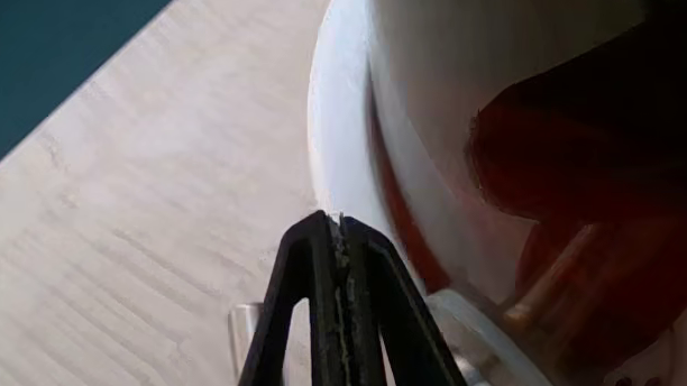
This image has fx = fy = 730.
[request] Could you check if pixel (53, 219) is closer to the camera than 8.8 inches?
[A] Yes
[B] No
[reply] B
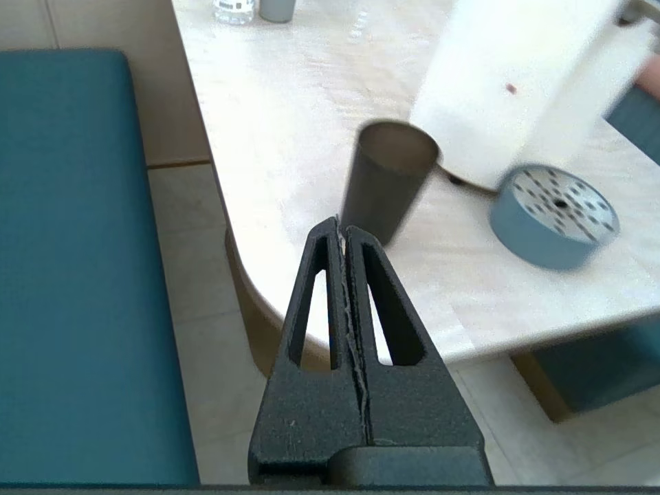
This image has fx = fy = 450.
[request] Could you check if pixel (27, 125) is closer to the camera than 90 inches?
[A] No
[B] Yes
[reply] B
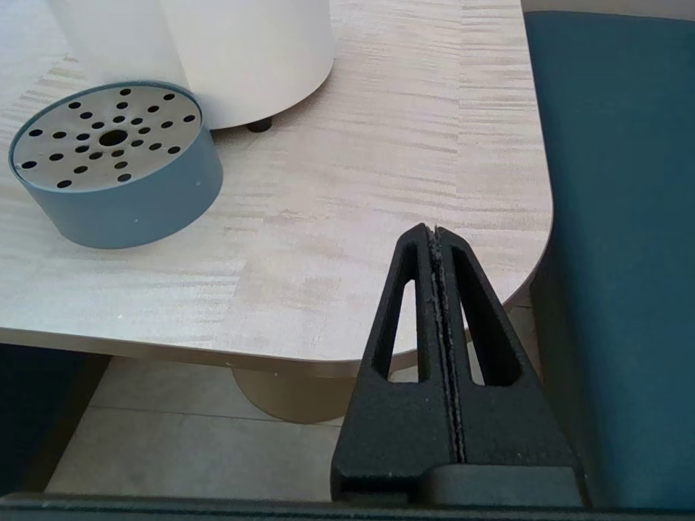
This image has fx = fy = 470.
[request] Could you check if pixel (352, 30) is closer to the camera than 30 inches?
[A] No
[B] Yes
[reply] B
